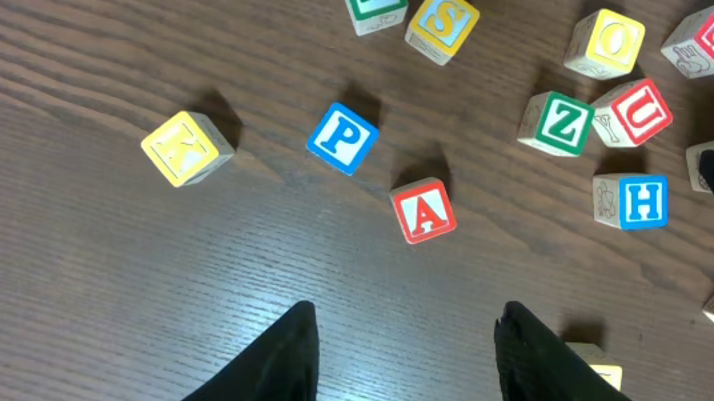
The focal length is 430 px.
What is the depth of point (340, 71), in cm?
26.4
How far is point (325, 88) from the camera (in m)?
0.263
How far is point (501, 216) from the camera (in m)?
0.278
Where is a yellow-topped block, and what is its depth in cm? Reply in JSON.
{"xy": [604, 48], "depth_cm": 24.7}
